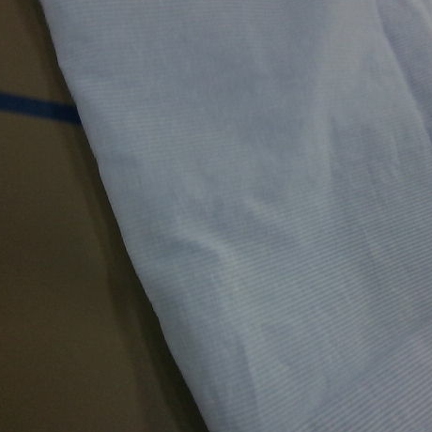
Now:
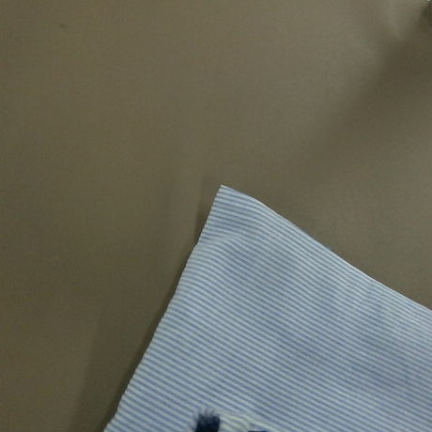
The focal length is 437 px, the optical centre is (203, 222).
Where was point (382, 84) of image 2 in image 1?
out of view
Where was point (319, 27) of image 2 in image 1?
out of view
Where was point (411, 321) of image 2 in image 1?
out of view
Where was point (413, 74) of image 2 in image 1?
out of view
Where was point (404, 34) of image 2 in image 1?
out of view
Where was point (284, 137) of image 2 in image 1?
out of view
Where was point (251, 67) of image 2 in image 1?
out of view
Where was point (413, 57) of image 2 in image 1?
out of view
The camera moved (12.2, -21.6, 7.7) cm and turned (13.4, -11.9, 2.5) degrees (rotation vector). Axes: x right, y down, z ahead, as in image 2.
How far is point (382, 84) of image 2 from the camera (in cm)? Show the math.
Same point in image 1: out of view, so can't triangulate
Depth ≈ 29.7 cm
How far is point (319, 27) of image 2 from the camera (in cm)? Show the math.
Same point in image 1: out of view, so can't triangulate
Depth ≈ 30.0 cm
